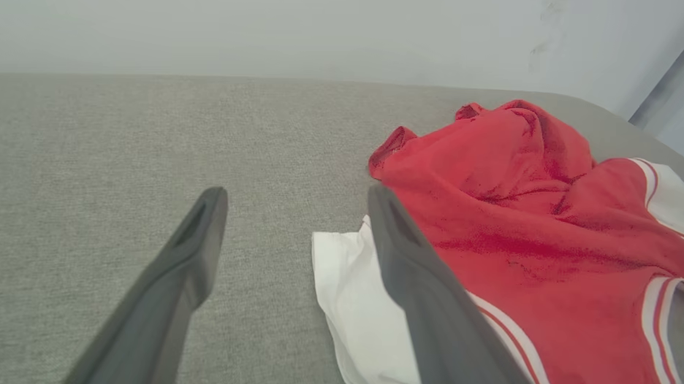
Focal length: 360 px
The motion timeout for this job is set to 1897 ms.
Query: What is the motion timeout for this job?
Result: 1897 ms
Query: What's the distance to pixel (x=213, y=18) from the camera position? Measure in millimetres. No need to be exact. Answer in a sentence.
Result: Pixel (x=213, y=18) has a depth from the camera of 530 millimeters.
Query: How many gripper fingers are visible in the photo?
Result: Two
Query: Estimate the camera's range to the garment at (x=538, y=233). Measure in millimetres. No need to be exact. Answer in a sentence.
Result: The garment at (x=538, y=233) is at a depth of 259 millimeters.
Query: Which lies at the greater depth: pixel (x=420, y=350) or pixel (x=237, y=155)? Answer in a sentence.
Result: Depth comparison of pixel (x=420, y=350) and pixel (x=237, y=155): the farther is pixel (x=237, y=155).
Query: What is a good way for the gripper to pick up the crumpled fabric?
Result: Pinch a raised fold gently
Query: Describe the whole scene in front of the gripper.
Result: A crumpled red and white piece of clothing lies on a grey, fabric-like surface, towards the right side of the view. Two dark gripper fingers reach in from the bottom, and a pale wall runs along the back.
